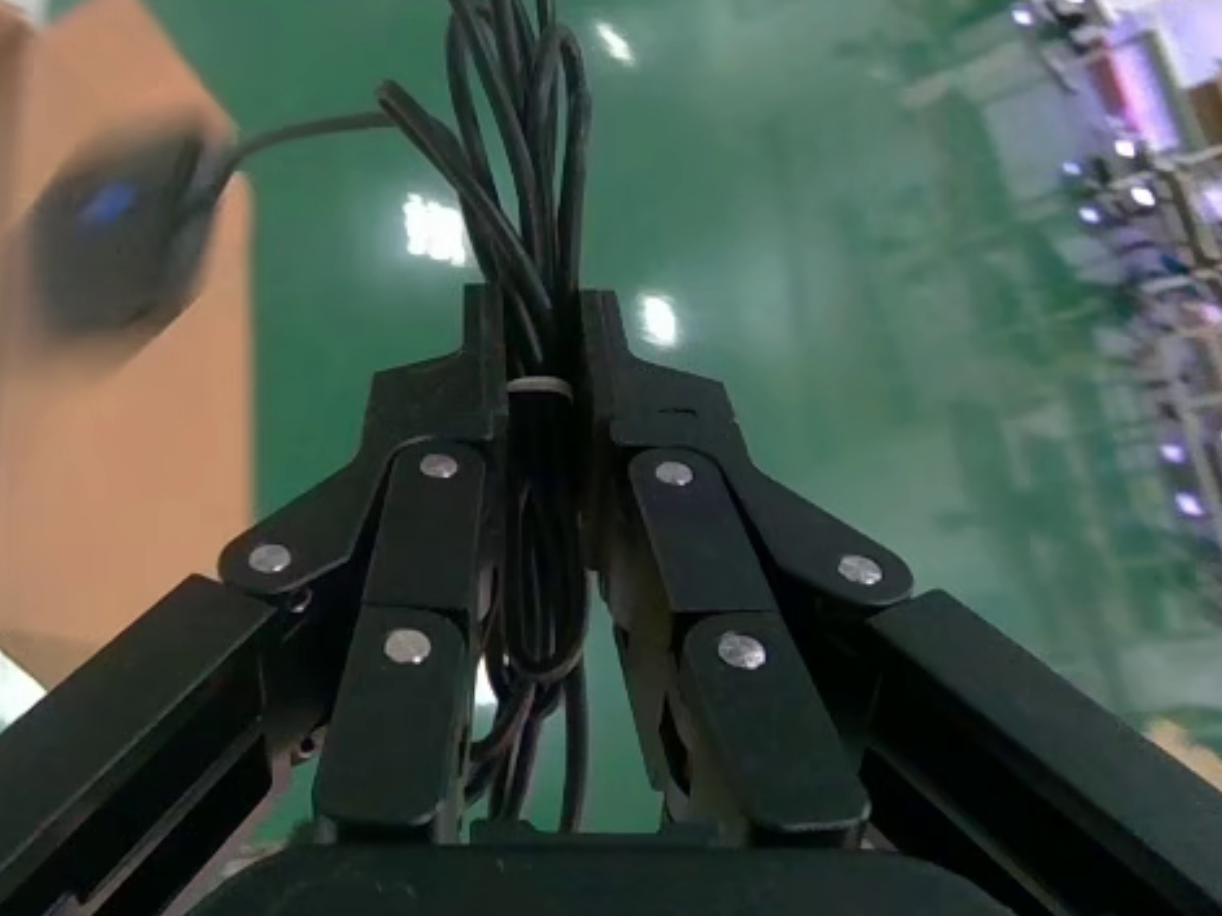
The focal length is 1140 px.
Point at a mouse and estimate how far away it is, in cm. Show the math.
Position in the image: (123, 216)
Opposite edges: (119, 140), (144, 330)
Apparent size = √((144 - 119)² + (330 - 140)²) = 192 px
Actual size ≈ 8.1 cm
Depth = focal length × actual size / apparent size = 1140 × 8.1 / 192 = 48.1 cm
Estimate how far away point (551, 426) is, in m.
0.145
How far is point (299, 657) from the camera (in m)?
0.098
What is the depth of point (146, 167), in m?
0.491
